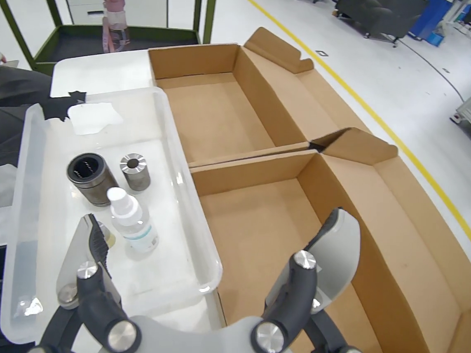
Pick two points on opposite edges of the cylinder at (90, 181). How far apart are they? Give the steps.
Actual size ≈ 5.0 cm
Endpoints: (80, 191), (107, 166)
Size in the image = √((107 - 80)² + (191 - 166)²) = 37 px
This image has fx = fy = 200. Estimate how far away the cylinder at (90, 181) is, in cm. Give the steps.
Distance from the camera = focal length · actual size / size in the image = 200 · 5.0 / 37 = 27.0 cm
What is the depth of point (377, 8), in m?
2.129
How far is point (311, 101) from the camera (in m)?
0.474
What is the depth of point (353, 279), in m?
0.282
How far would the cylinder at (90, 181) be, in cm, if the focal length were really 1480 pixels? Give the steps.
Distance from the camera = focal length · actual size / size in the image = 1480 · 5.0 / 37 = 200.0 cm
